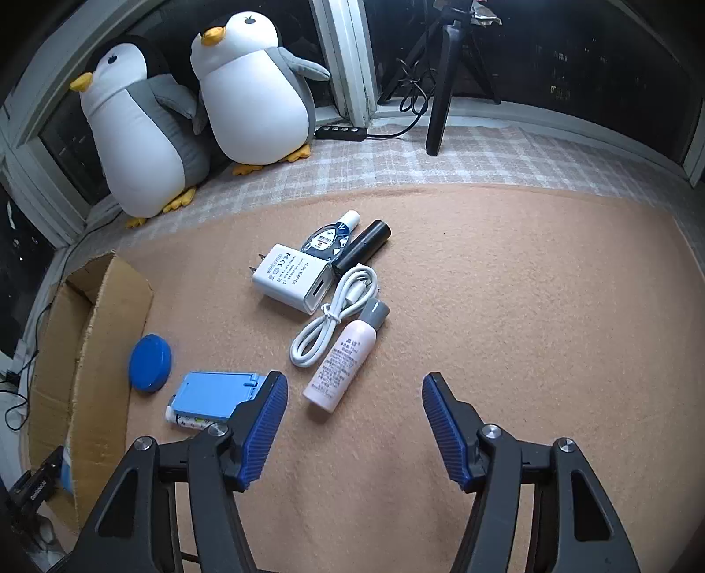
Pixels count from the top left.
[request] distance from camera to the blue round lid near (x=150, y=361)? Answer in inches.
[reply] 6.9 inches
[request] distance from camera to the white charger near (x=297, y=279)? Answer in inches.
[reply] 6.8 inches
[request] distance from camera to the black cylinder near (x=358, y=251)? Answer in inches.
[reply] 7.4 inches
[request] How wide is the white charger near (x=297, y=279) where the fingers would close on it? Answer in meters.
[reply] 0.037 meters
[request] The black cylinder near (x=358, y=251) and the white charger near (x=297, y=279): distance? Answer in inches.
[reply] 1.9 inches
